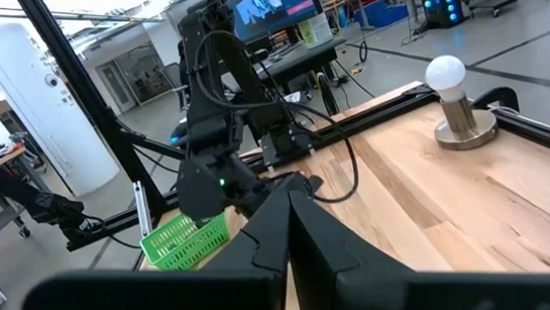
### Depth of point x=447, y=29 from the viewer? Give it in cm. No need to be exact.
Around 433 cm.

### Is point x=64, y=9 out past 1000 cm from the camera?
No

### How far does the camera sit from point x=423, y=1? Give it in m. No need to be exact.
Looks like 4.57 m.

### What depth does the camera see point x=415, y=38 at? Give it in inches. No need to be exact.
I'd say 180 in.

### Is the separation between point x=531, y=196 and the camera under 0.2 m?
No

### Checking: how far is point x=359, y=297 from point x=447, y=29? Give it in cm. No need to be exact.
Around 511 cm, point to point.

